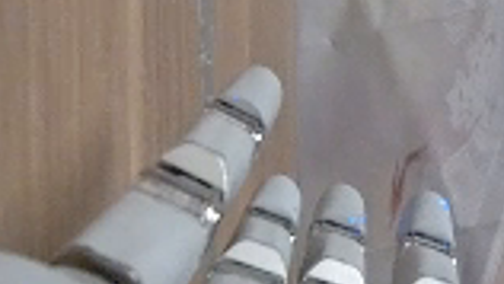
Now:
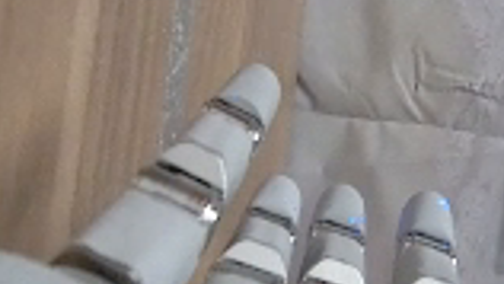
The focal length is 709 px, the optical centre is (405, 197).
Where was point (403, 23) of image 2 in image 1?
out of view
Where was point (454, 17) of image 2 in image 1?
out of view
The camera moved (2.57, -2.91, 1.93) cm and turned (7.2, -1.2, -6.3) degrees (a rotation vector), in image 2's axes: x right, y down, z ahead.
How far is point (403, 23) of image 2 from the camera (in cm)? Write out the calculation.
In image 1: out of view, so can't triangulate
Depth: about 55.3 cm
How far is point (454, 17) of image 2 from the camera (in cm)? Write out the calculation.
In image 1: out of view, so can't triangulate
Depth: about 55.2 cm
